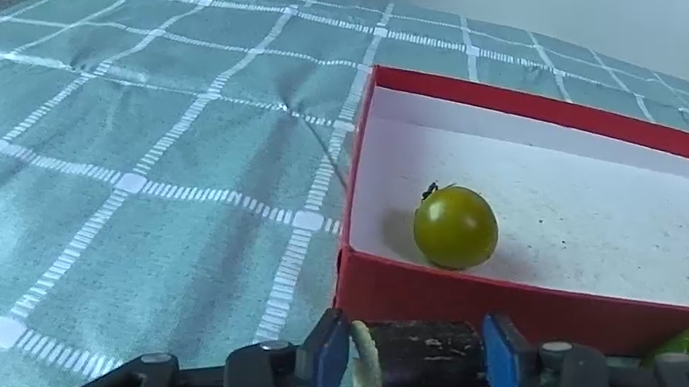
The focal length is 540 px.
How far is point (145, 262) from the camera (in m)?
0.192
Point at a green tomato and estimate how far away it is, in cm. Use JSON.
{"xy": [455, 224], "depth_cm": 21.5}
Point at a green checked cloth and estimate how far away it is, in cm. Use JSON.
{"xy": [96, 172], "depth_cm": 23.1}
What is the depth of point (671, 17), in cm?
105.4
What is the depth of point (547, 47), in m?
0.630
